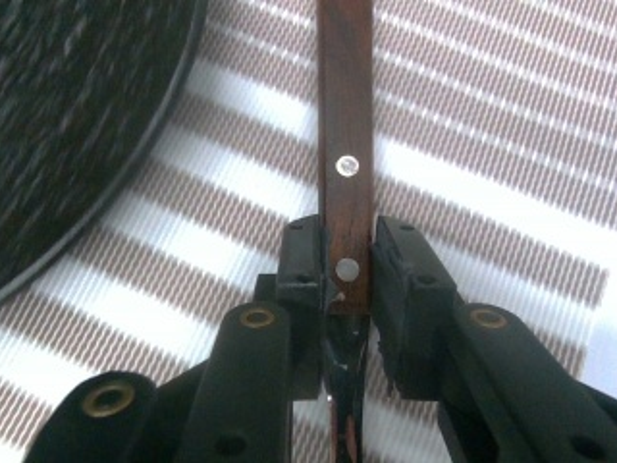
- Find the distance between the surface at (322, 64) and the camera. Give it in millimeters. A rough figure will do. Format: JSON
- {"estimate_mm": 100}
- Find the distance between the surface at (301, 413) and the camera. Give it in millimeters. A rough figure will do. Format: JSON
- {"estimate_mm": 91}
- Find the distance between the surface at (378, 303) and the camera. Give it in millimeters. A rough figure will do. Format: JSON
- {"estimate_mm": 86}
